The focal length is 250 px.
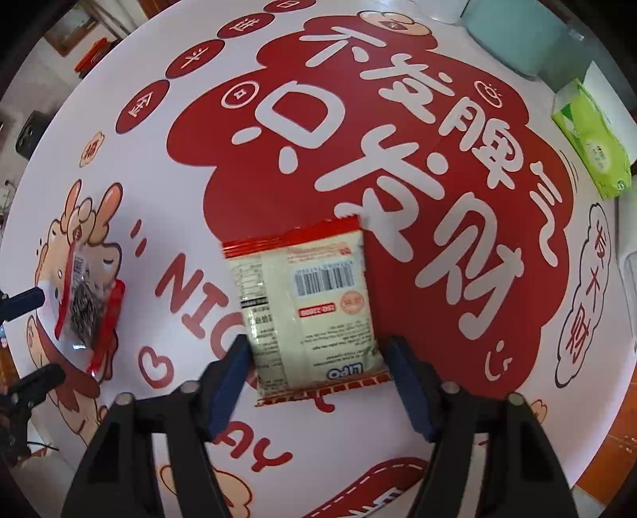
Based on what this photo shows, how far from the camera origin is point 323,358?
106mm

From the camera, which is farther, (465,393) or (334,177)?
(334,177)

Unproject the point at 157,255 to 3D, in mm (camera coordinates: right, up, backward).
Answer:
(-99, 11, -124)

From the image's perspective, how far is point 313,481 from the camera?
0.116 m

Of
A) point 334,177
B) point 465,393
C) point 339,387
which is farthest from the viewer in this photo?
point 334,177

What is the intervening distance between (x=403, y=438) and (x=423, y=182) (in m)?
0.155

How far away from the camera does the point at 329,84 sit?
131mm

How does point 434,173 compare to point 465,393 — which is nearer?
point 465,393

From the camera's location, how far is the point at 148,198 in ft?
0.415

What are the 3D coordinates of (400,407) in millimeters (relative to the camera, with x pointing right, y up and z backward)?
(47, -77, -119)

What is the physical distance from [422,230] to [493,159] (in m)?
0.090

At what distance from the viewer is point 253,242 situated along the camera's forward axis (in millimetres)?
114

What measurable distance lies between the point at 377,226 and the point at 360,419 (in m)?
0.108

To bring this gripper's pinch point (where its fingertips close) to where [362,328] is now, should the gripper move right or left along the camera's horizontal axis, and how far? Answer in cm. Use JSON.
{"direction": "right", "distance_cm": 1.9}

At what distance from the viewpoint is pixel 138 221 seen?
0.126m

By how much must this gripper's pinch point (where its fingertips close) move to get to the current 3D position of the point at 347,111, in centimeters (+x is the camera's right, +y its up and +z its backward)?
(1.7, 14.0, 0.0)

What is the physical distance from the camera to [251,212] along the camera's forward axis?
4.94 inches

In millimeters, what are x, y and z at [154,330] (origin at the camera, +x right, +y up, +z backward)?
(-101, -35, -122)

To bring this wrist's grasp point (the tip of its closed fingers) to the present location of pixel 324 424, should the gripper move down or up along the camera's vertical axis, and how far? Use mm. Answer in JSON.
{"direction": "down", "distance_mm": 48}

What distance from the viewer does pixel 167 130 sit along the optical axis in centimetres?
13.0

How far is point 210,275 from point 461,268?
0.141 meters

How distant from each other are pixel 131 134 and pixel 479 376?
1.029ft

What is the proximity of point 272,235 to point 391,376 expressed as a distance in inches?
3.57

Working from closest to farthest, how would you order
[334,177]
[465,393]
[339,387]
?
[465,393] → [339,387] → [334,177]

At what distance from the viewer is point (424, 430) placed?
0.062 metres

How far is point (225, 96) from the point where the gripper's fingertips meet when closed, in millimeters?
177
